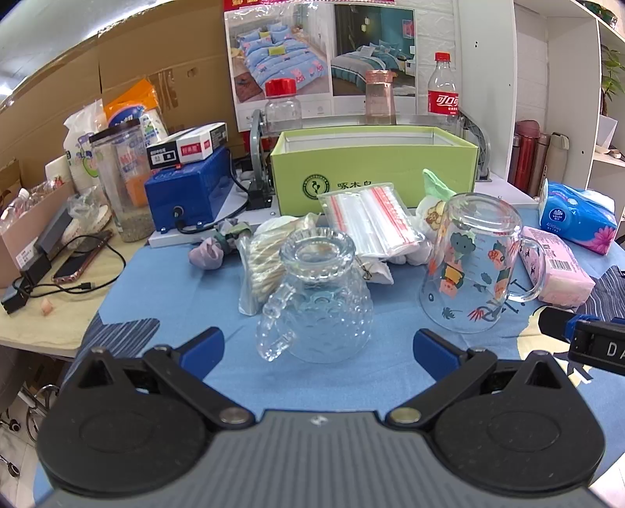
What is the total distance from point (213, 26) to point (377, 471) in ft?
2.238

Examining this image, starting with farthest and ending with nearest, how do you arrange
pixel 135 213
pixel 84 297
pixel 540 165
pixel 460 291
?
pixel 540 165, pixel 135 213, pixel 84 297, pixel 460 291

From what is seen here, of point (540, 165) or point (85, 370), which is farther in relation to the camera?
point (540, 165)

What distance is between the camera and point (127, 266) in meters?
0.344

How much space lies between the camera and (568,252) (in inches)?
9.13

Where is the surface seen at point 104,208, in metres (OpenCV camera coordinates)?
(-0.474, -0.112, 0.498)

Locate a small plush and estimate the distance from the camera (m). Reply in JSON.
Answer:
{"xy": [432, 215], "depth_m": 0.258}

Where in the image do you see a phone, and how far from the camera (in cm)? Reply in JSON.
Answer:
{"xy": [78, 260], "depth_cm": 37.0}

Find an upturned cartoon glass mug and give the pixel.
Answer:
(475,261)

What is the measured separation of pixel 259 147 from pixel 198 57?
0.952ft

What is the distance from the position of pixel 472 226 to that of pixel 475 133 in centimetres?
38.0

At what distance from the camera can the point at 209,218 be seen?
38.9cm

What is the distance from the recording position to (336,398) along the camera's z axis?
0.187 metres

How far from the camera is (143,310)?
0.270 meters

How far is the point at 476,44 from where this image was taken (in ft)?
1.394

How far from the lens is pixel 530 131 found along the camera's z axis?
569 mm

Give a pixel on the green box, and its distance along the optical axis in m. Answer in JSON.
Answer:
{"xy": [374, 172], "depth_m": 0.352}

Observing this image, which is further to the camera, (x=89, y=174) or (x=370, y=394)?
(x=89, y=174)

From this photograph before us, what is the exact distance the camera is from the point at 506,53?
1.155 ft

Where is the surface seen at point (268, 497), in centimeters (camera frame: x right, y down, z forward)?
(-0.9, 4.0, 3.6)

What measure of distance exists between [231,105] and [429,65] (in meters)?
0.450

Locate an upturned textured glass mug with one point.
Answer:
(316, 301)
